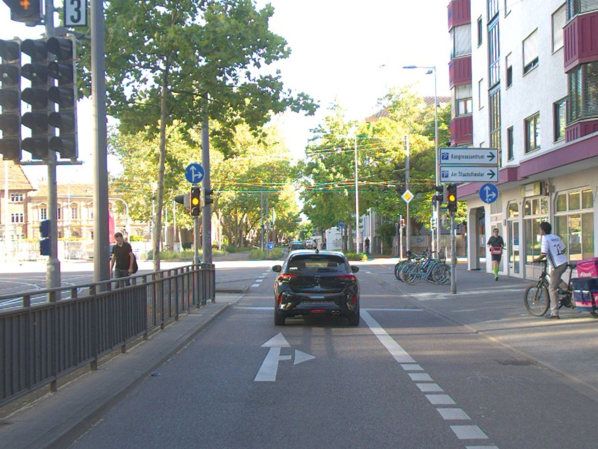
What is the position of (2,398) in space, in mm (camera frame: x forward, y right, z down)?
(6299, -2388, 1334)

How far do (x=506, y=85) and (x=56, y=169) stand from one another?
24812 millimetres

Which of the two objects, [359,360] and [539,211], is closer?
[359,360]

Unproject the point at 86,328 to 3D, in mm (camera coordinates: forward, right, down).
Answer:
(8665, -2359, 1103)

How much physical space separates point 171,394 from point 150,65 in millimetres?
8872

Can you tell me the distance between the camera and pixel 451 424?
673 centimetres

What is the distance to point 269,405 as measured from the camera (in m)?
7.51

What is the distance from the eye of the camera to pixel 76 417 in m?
6.58

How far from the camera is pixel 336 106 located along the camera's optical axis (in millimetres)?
68575

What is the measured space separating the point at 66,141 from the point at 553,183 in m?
19.8

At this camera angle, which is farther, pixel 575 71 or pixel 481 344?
pixel 575 71

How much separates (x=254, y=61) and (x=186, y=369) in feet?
34.0

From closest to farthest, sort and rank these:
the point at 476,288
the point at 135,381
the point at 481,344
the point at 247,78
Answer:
the point at 135,381, the point at 481,344, the point at 247,78, the point at 476,288

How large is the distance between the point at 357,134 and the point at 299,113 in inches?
1994

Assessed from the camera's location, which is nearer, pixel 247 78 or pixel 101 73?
pixel 101 73

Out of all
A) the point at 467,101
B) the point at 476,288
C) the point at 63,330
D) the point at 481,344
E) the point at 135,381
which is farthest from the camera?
the point at 467,101

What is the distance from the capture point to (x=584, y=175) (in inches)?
881

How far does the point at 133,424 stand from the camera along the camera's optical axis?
22.0ft

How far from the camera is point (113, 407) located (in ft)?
24.0

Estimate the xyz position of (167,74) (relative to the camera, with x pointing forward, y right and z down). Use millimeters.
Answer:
(15694, -2640, -2875)

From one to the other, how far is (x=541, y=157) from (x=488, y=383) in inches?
593

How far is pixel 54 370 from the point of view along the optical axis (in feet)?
24.9

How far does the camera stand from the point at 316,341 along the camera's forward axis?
12718 mm
